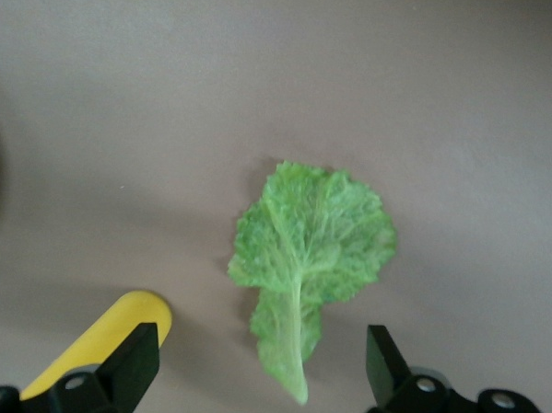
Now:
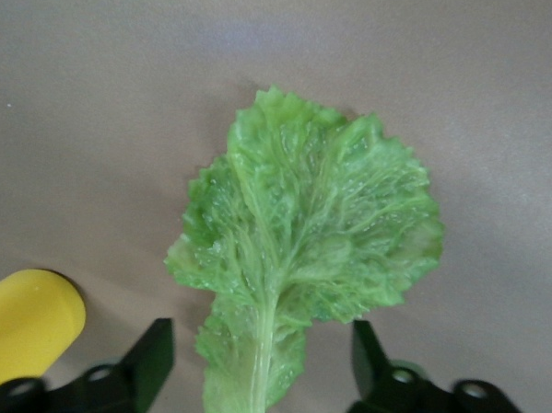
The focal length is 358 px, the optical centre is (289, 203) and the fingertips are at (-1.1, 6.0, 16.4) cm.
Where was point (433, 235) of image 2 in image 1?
[390, 235]
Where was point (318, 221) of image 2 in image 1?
[319, 234]
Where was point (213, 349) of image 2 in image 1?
[263, 325]
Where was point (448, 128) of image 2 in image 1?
[388, 170]
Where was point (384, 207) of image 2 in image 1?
[357, 222]
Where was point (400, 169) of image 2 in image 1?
[363, 198]
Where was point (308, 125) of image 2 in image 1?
[306, 179]
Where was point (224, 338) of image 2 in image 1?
[269, 317]
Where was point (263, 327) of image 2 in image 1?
[294, 306]
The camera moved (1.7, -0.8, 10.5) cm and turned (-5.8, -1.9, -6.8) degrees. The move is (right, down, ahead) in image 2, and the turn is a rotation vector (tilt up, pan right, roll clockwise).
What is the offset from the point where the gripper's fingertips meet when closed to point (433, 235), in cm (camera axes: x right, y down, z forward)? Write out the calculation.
Match in image 1: (390, 235)
Lens distortion: small
With the camera's turn undone = (390, 235) rotated by (5.8, 1.9, 6.8) degrees = (400, 211)
Shift in x = 400 - 433 = -33 px
Pixels from centre = 400 - 289 = 111 px
Depth = (focal length · move right - pixels from centre · move ahead) / shift = (358 · 1.7 - 111 · 10.5) / (-33) = (608.6 - 1165.5) / (-33) = -556.9 / (-33) = 16.9 cm
Right of the camera = (x - centre x) · depth / focal length = (433 - 289) · 16.9 / 358 = 6.8 cm
Down from the camera = (y - centre y) · depth / focal length = (235 - 203) · 16.9 / 358 = 1.5 cm
Offset = (right, down, depth) - fingertips = (6.8, 1.5, 16.9) - (-1.1, 6.0, 16.4) = (7.9, -4.5, 0.5) cm
Between the fingers? no
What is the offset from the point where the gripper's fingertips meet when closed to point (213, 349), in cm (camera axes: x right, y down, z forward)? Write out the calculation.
Match in image 1: (263, 325)
Lens distortion: small
With the camera's turn undone = (263, 325) rotated by (5.8, 1.9, 6.8) degrees = (264, 283)
Shift in y = 283 - 349 = -66 px
Pixels from centre = 283 - 203 = 80 px
Depth = (focal length · move down - pixels from centre · move ahead) / shift = (358 · (-0.8) - 80 · 10.5) / (-66) = (-286.4 - 840) / (-66) = -1126.4 / (-66) = 17.1 cm
Right of the camera = (x - centre x) · depth / focal length = (213 - 289) · 17.1 / 358 = -3.6 cm
Down from the camera = (y - centre y) · depth / focal length = (349 - 203) · 17.1 / 358 = 7.0 cm
Offset = (right, down, depth) - fingertips = (-3.6, 7.0, 17.1) - (-1.1, 6.0, 16.4) = (-2.5, 1.0, 0.7) cm
Between the fingers? maybe
